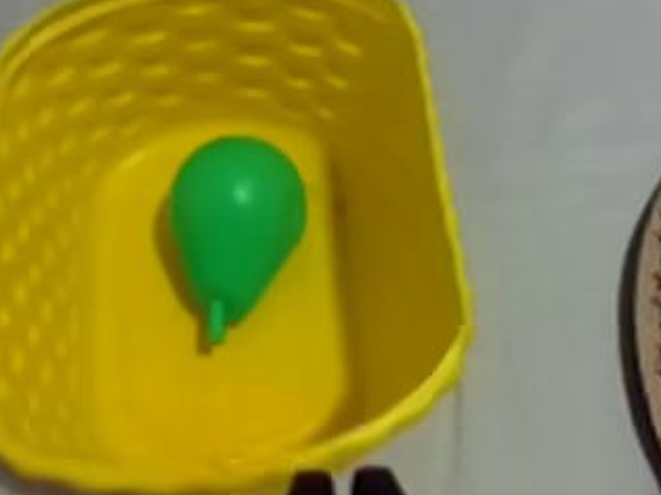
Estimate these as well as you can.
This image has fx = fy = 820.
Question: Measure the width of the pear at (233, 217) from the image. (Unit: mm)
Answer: 60 mm or so.

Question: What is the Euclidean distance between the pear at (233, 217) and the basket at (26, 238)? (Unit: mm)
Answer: They're about 96 mm apart.

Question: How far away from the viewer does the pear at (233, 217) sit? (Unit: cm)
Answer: 35.6 cm, roughly.

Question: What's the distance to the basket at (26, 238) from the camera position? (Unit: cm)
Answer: Approximately 34.8 cm.

